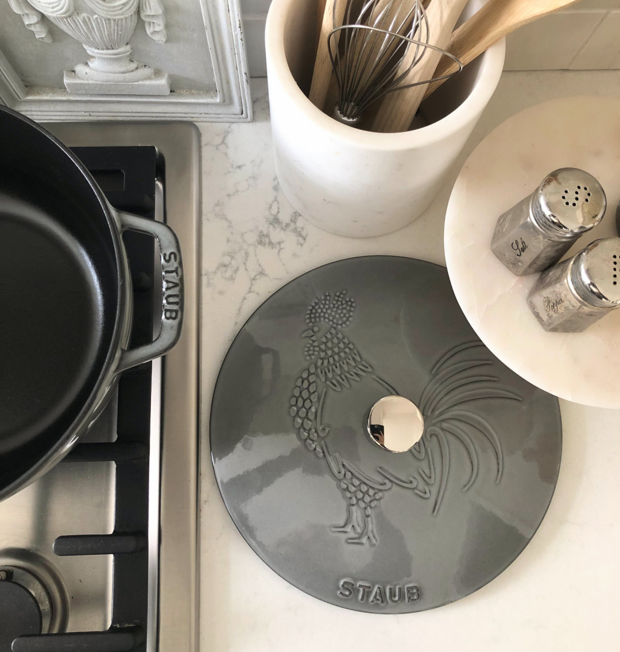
Compute the depth of the cast iron pot handle @ (x=167, y=294) in camera coordinates. A rough figure will do. Say it as you would aloud. Forty-four centimetres
Is the chrome shaker lid @ (x=570, y=201) nearer the camera than the gray ceramic lid @ (x=359, y=483) is? (yes/no) Yes
Depth check: which is nearer the camera, the spot at (x=333, y=394) or the glass salt shaker @ (x=548, y=221)? The glass salt shaker @ (x=548, y=221)
Quick one: depth of the spot at (x=580, y=185)? A rough figure will do. Say it as you would aloud. Forty-two centimetres
Measure how far the chrome shaker lid @ (x=570, y=201) and the cast iron pot handle @ (x=167, y=294) are from each other. A rough figure will do. Say it as you would aloud. Twenty-seven centimetres
I'd like the distance from the camera to the spot at (x=380, y=263). A rough figure will do. Say it as you would aloud. Fifty-five centimetres
How far does the camera sit from the spot at (x=170, y=88)? A rough figure will do. Say it as you would aloud. Fifty-five centimetres
What's the distance between the glass salt shaker @ (x=548, y=221) and the gray ceramic lid @ (x=359, y=483)? A rough figure will do. Say it as you would aloud. Twenty-four centimetres
